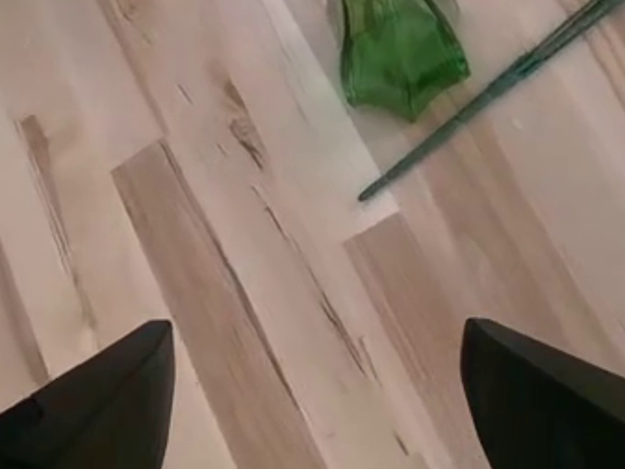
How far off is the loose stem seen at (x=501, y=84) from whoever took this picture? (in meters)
The loose stem seen at (x=501, y=84) sits 0.282m from the camera.
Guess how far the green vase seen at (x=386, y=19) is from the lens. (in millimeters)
Measured from the camera, the green vase seen at (x=386, y=19) is 243mm away.
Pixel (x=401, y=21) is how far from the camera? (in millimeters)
Relative to the camera, pixel (x=401, y=21) sits at a depth of 245mm.
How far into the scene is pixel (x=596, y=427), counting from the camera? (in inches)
From the viewpoint of this photo, pixel (x=596, y=427) is 2.8in away.
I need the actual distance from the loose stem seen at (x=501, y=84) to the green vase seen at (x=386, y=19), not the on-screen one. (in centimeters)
Taking depth into account, the loose stem seen at (x=501, y=84) and the green vase seen at (x=386, y=19) are 7.1cm apart.
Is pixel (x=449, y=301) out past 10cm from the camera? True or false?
true
